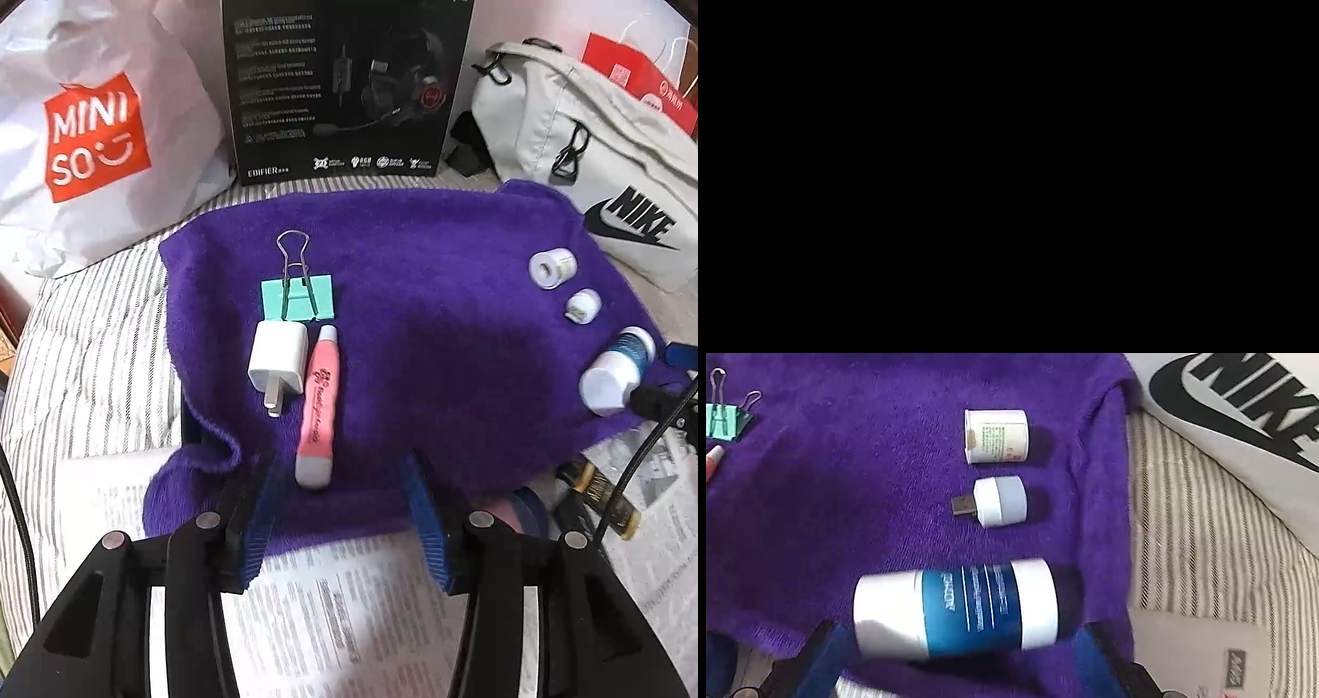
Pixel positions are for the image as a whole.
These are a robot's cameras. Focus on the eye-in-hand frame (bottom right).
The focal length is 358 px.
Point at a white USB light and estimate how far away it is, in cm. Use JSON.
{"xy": [1001, 502], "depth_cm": 16.2}
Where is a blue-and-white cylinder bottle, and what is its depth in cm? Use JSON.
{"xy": [958, 607], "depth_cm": 12.5}
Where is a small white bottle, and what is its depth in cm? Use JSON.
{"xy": [995, 437], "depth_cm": 17.6}
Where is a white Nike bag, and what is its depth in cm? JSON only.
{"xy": [1237, 369], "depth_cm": 13.8}
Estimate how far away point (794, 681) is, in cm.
7.4
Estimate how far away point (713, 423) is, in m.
0.22
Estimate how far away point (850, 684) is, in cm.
15.0
